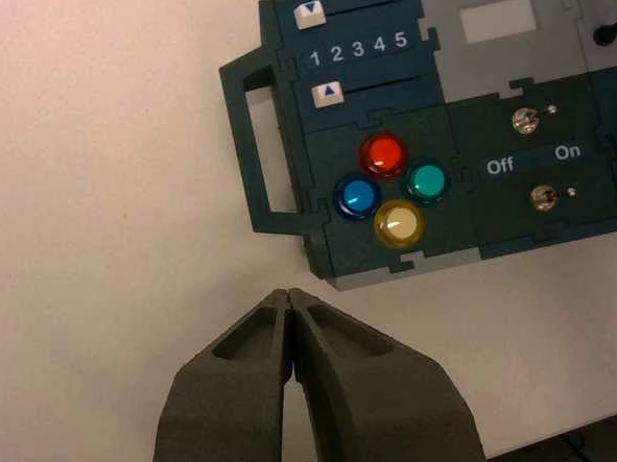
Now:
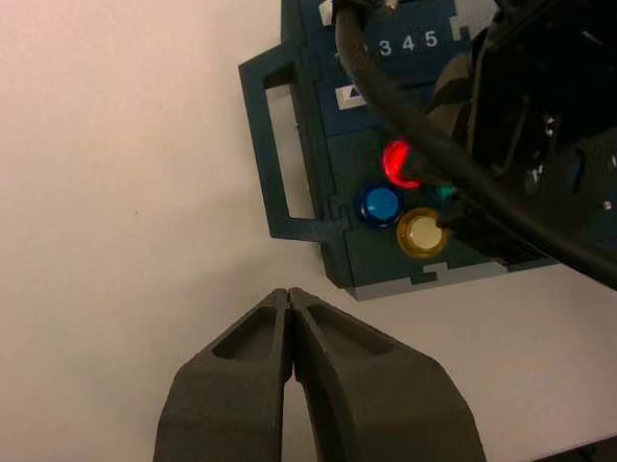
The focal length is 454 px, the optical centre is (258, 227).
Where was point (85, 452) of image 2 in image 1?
[78, 451]
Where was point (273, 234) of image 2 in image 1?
[255, 228]
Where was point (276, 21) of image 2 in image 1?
[253, 26]
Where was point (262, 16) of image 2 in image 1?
[240, 22]
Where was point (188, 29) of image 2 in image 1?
[172, 37]
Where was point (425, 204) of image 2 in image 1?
[400, 196]
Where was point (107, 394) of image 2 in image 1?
[99, 393]
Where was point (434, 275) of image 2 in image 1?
[411, 264]
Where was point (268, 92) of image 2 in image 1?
[249, 94]
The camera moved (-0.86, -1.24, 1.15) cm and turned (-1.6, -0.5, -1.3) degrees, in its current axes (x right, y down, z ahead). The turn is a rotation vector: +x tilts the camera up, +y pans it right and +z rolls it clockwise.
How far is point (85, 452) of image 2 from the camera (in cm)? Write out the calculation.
Match in image 1: (78, 451)
Lens distortion: small
Without the rotation = (78, 451) rotated by (1.6, 0.5, 1.3) degrees = (80, 431)
Parallax in y = 431 - 452 = -21 px
Pixels from centre = 431 - 227 = 204 px
Depth = (focal length * move down - pixels from centre * move ahead) / parallax = (454 * (-1.24) - 204 * 1.15) / (-21) = (-562.96 - 234.6) / (-21) = -797.56 / (-21) = 38.0 cm
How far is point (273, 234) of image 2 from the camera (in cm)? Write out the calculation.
Match in image 1: (255, 228)
Lens distortion: small
Without the rotation = (255, 228) rotated by (1.6, 0.5, 1.3) degrees = (259, 215)
Parallax in y = 215 - 234 = -19 px
Pixels from centre = 215 - 227 = -12 px
Depth = (focal length * move down - pixels from centre * move ahead) / parallax = (454 * (-1.24) - (-12) * 1.15) / (-19) = (-562.96 - (-13.8)) / (-19) = -549.16 / (-19) = 28.9 cm
